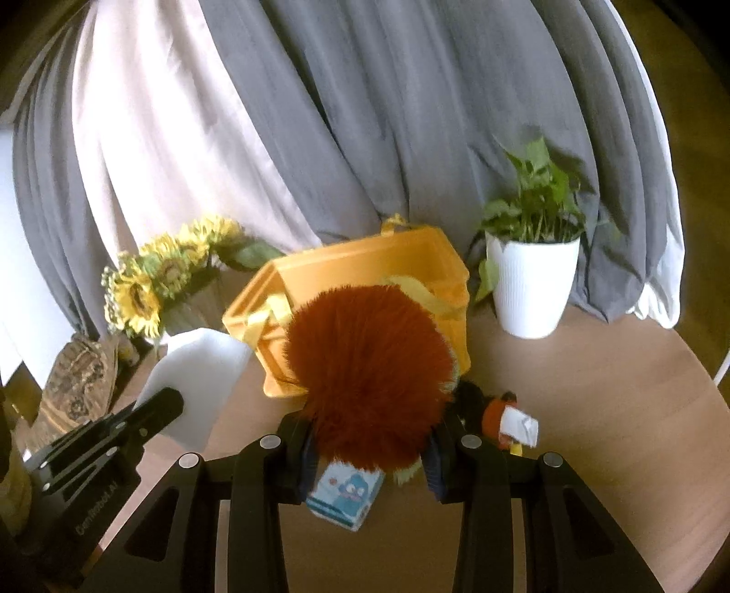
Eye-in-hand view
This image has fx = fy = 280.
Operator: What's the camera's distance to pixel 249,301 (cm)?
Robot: The camera is 36.1 centimetres from pixel 249,301.
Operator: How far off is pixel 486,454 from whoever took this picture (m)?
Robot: Pixel 486,454 sits about 0.068 metres away.
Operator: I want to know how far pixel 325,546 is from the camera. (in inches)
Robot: The camera is 7.7 inches from pixel 325,546.
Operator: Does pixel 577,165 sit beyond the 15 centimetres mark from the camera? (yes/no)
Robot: Yes.
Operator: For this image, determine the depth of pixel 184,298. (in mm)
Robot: Roughly 356 millimetres.
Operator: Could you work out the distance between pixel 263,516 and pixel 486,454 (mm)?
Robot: Somewhere around 61 millimetres.
